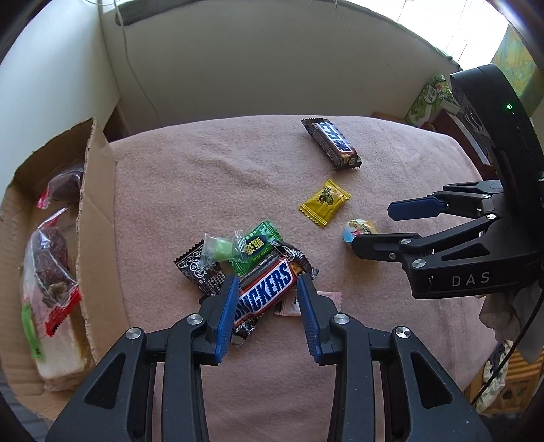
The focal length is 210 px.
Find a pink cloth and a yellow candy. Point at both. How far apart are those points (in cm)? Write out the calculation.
Pink cloth: pixel (218, 177), depth ≈ 18.8 cm
Yellow candy: pixel (320, 207), depth ≈ 18.1 cm
Offset in the image plane ≈ 9.7 cm
Depth offset = 18.8 - 18.1 = 0.7 cm
Distance = sqrt(offset in the image plane^2 + depth offset^2) = sqrt(9.7^2 + 0.7^2) = 9.7 cm
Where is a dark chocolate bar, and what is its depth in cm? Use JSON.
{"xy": [327, 135], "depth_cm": 20.5}
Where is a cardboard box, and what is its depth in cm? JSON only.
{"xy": [102, 309], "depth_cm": 9.1}
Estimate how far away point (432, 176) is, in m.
0.23
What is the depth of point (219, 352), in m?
0.07
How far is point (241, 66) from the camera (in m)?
0.48
